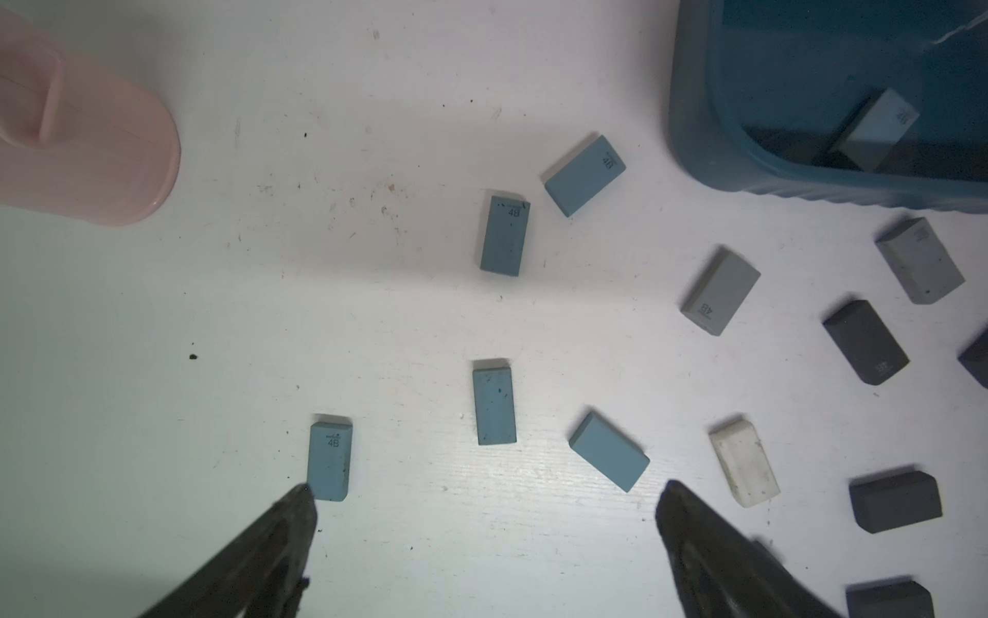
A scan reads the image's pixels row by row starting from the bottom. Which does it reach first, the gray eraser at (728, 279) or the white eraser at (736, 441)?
The white eraser

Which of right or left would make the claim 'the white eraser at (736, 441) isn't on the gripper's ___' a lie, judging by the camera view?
Right

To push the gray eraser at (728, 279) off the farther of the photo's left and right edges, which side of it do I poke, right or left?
Right

